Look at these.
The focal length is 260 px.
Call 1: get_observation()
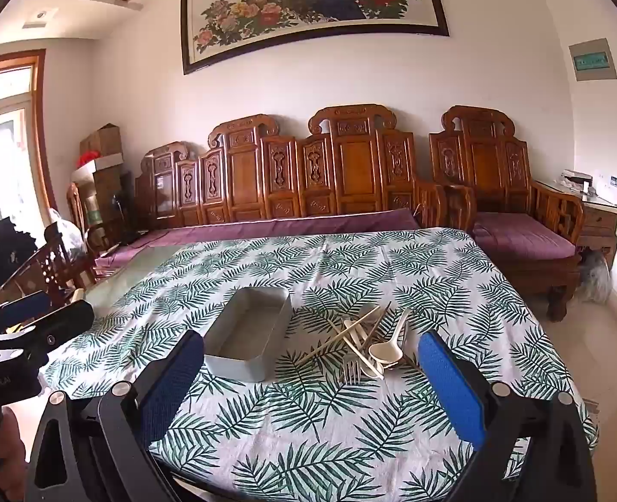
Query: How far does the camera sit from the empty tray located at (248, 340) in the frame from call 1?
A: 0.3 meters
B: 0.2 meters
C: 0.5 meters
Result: C: 0.5 meters
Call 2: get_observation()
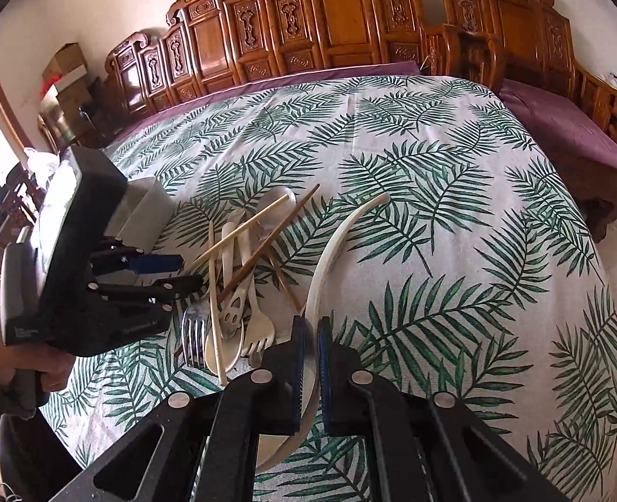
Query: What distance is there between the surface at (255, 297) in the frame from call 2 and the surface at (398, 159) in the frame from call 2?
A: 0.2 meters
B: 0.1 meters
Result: A: 0.2 meters
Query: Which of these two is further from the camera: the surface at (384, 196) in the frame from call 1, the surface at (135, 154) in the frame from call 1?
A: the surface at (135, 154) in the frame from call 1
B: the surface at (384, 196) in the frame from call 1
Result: A: the surface at (135, 154) in the frame from call 1
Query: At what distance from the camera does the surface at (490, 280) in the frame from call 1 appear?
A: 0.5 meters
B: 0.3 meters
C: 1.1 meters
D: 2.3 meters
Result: A: 0.5 meters
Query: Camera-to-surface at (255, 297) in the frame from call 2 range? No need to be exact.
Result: 0.2 meters
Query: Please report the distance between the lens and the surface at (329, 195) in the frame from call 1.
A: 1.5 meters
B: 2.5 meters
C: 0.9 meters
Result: A: 1.5 meters
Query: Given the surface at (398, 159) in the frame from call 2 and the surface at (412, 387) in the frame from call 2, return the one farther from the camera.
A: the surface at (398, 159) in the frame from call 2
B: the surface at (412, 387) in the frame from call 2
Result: A: the surface at (398, 159) in the frame from call 2
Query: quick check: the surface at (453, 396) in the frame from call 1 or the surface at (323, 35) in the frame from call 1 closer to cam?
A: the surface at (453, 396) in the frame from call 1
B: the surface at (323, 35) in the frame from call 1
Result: A: the surface at (453, 396) in the frame from call 1
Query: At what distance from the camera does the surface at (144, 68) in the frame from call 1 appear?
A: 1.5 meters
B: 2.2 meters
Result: A: 1.5 meters
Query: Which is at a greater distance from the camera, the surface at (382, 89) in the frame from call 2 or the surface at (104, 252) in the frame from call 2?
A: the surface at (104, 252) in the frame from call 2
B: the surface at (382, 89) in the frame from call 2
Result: B: the surface at (382, 89) in the frame from call 2
